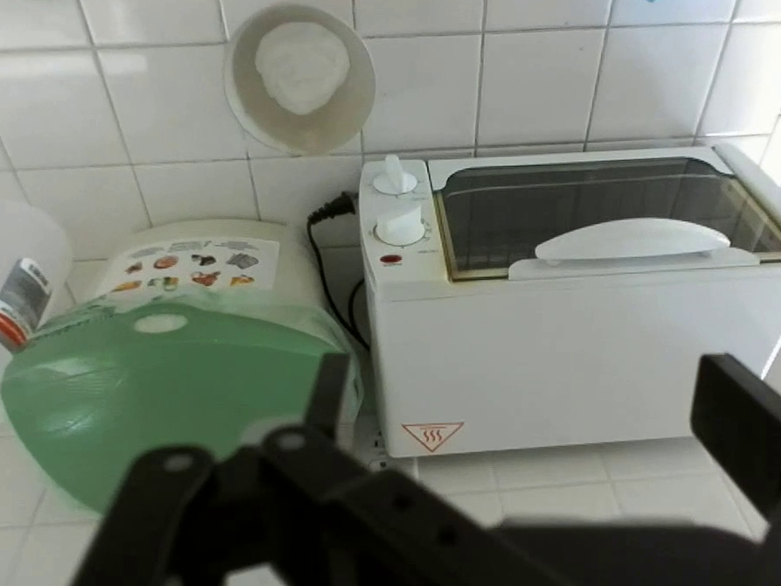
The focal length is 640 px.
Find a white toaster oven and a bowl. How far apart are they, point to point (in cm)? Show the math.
White toaster oven: pixel (586, 357), depth ~ 53.3 cm
Bowl: pixel (359, 84), depth ~ 52.7 cm
Gap in the image plane ~ 29.3 cm
Depth gap = 53.3 - 52.7 = 0.6 cm
Distance = sqrt(gap in the image plane**2 + depth gap**2) = sqrt(29.3**2 + 0.6**2) = 29.3 cm
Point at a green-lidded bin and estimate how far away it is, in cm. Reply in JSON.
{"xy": [176, 373], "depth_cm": 49.2}
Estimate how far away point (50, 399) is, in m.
0.50
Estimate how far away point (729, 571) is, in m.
0.09
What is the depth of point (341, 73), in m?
0.54
